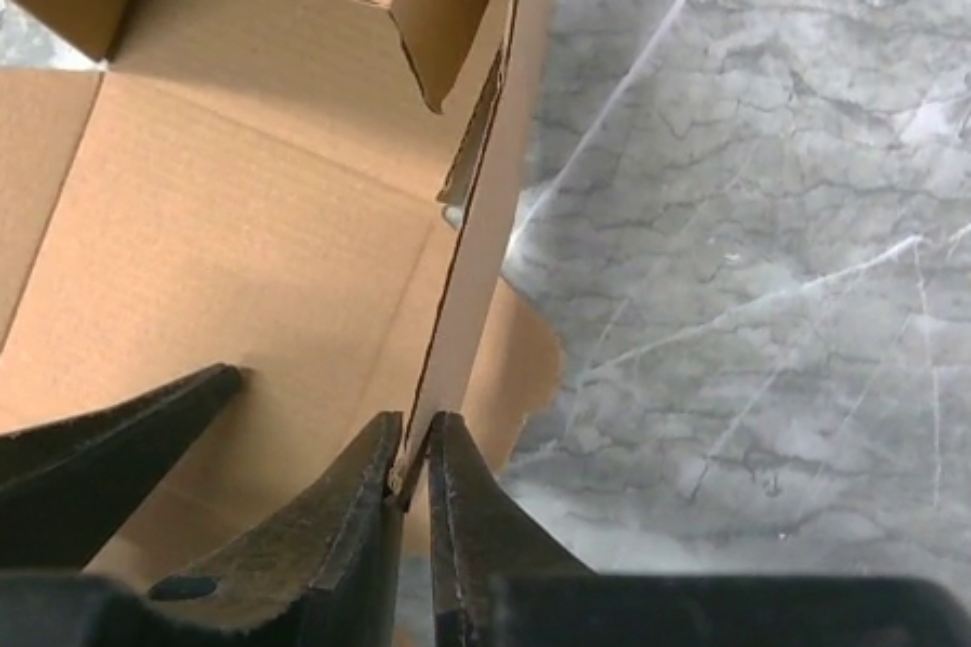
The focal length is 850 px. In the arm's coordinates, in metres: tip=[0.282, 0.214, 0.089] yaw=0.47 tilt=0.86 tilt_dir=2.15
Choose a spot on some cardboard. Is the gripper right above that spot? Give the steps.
Cardboard: pixel (200, 213)
Going straight down, the gripper lands at: (413, 434)
Error right in the image ≈ -0.073 m
Error up in the image ≈ 0.048 m
Image right, in the arm's axes = (cos(yaw), sin(yaw)) = (cos(0.47), sin(0.47)) = (0.892, 0.453)
Image up, in the arm's axes = (-sin(yaw), cos(yaw)) = (-0.453, 0.892)
Move = error right × image right + error up × image up = -0.073 × (0.892, 0.453) + 0.048 × (-0.453, 0.892) = (-0.087, 0.010) m
Goal = tip + move = (0.282, 0.214) + (-0.087, 0.010) = (0.195, 0.224) m
Distance to move = √((-0.087)² + 0.010²) = 0.088 m
Lined up (within 0.02 m)? 0.088 ≥ 0.02, so no
